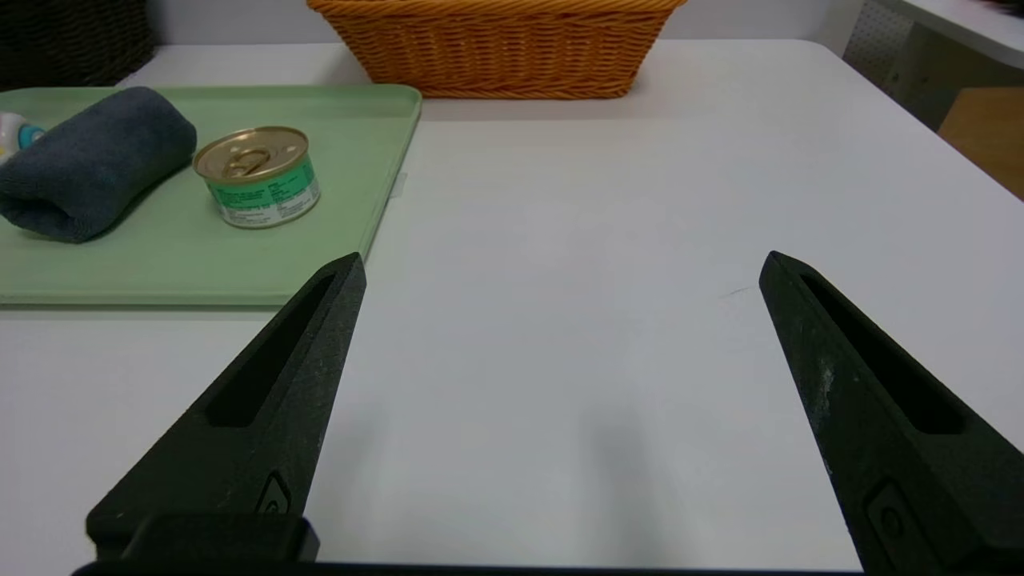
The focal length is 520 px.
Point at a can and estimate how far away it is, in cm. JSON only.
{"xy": [257, 177], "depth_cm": 28.8}
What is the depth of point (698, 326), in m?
0.25
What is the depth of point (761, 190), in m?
0.34
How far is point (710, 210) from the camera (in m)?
0.32
